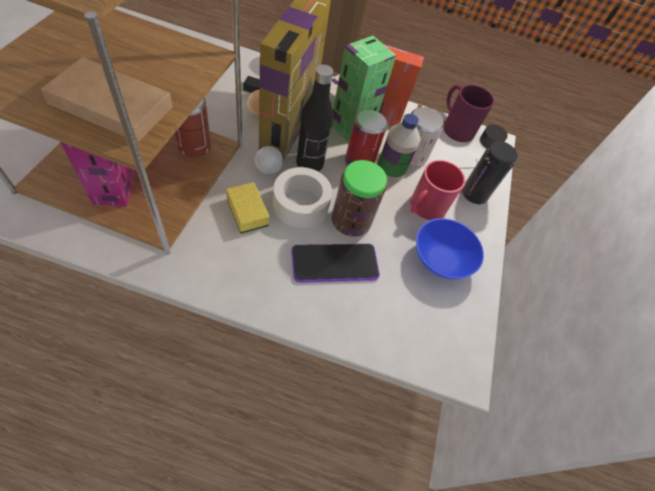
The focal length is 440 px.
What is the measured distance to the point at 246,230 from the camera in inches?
32.07

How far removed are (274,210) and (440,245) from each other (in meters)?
0.33

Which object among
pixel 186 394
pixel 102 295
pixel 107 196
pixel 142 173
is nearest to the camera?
pixel 142 173

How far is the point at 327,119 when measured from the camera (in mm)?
808

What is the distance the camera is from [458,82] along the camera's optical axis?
8.272 feet

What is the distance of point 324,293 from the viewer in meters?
0.78

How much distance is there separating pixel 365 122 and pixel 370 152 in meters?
0.07

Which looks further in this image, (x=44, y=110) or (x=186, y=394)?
(x=186, y=394)

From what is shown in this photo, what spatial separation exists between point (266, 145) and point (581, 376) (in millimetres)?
757

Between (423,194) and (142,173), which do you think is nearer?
(142,173)

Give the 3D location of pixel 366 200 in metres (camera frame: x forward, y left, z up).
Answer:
(0.752, -0.067, 0.078)

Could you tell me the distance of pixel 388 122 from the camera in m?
1.03

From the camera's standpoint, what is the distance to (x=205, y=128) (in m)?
0.84

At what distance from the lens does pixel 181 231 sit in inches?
31.51

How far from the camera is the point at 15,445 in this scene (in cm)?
128.0

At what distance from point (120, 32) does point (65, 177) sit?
0.937ft

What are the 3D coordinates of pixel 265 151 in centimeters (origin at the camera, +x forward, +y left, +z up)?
(86.3, 12.2, 18.6)
